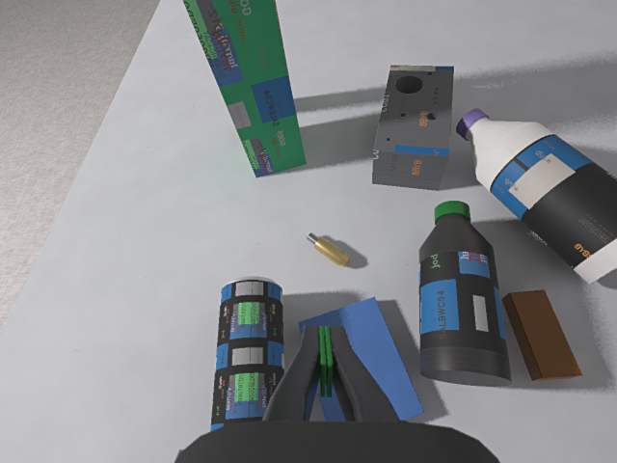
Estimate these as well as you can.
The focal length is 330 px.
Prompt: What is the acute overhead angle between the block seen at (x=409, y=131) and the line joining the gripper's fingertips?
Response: Around 77 degrees

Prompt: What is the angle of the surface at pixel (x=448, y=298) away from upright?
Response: Around 63 degrees

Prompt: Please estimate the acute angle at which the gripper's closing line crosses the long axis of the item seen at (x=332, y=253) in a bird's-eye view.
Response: Around 42 degrees

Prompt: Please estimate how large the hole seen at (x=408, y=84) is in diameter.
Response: Around 3 centimetres

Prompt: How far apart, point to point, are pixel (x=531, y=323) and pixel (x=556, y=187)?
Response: Around 11 centimetres

